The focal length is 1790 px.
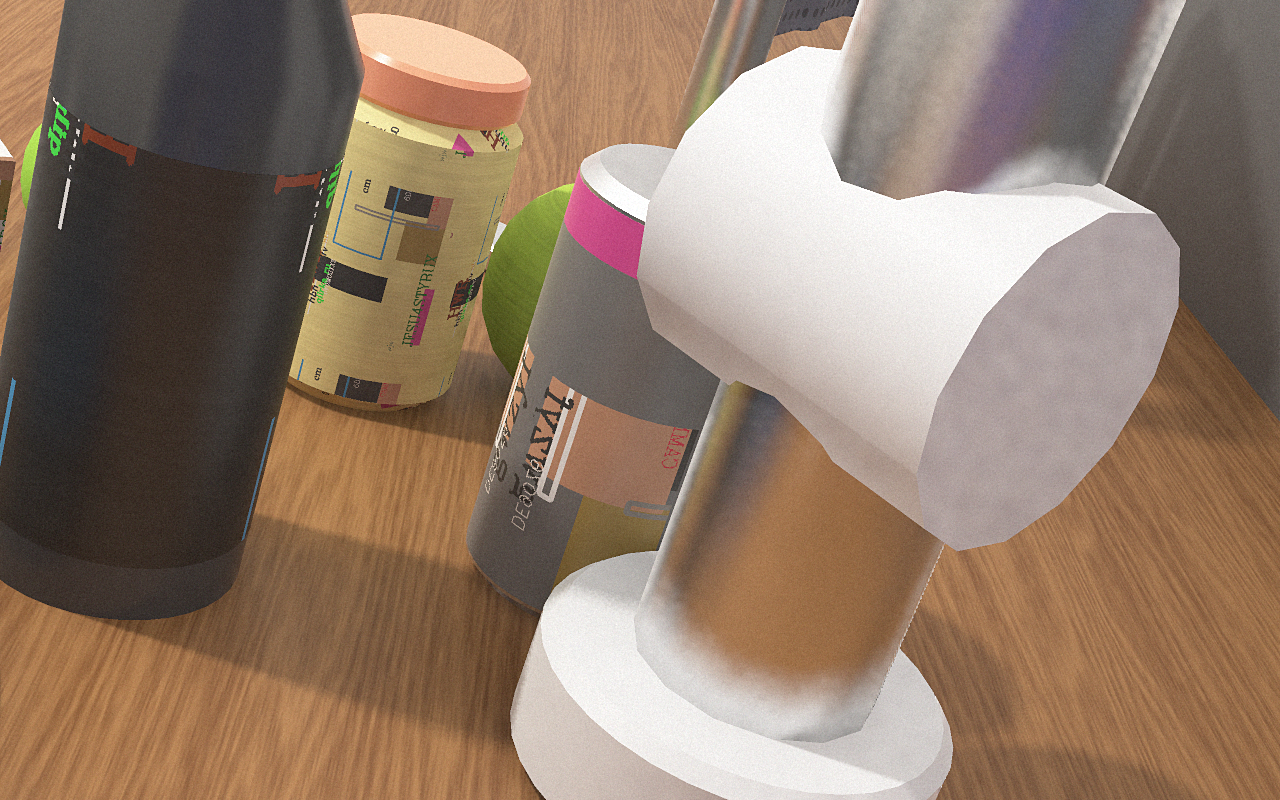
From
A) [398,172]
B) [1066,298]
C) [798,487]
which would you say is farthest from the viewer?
[398,172]

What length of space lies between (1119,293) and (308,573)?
22.6 cm

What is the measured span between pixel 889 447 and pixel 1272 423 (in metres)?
0.549

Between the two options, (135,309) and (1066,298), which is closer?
(1066,298)

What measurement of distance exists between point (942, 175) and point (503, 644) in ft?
0.616

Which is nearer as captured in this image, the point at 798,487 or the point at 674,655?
the point at 798,487

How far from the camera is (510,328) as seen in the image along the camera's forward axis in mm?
584

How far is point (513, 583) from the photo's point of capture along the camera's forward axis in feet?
1.592

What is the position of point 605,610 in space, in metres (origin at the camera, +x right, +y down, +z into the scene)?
(-0.008, 0.051, 0.435)

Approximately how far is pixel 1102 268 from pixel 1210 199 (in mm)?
677

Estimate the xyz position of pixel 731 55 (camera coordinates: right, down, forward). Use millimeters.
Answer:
(33, -124, 644)

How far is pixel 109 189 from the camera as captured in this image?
38.6cm

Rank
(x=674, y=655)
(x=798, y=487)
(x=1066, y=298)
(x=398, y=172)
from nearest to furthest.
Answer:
(x=1066, y=298) < (x=798, y=487) < (x=674, y=655) < (x=398, y=172)

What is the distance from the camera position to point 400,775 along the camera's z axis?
411mm

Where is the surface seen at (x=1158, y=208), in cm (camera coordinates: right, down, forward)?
(30.6, -11.3, 105.6)

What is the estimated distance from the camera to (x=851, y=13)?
850 mm

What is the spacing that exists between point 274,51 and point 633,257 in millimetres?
107

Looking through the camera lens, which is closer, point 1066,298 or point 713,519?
point 1066,298

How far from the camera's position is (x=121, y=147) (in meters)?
0.382

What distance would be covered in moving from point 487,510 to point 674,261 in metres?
0.128

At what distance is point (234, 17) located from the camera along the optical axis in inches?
14.80

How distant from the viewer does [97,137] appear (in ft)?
1.257

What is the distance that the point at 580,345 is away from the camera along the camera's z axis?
1.504 ft
